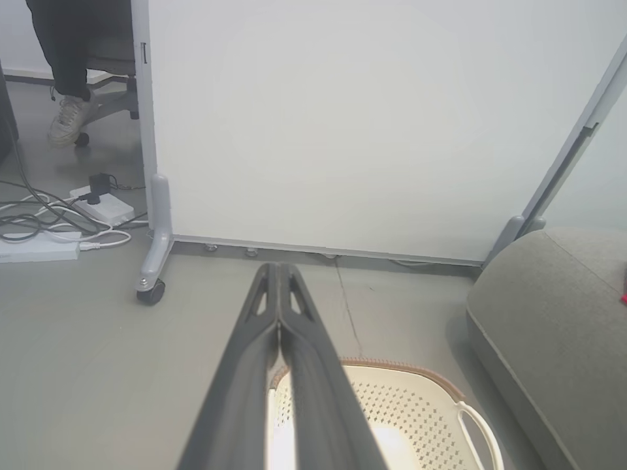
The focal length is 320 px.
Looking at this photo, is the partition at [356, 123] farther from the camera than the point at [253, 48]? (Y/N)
Y.
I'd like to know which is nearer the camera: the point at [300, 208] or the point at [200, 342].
The point at [200, 342].
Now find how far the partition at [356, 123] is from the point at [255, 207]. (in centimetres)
31.1cm.
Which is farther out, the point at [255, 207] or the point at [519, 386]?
The point at [255, 207].
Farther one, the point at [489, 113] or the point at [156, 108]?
The point at [489, 113].
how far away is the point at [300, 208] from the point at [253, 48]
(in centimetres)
37.0cm.
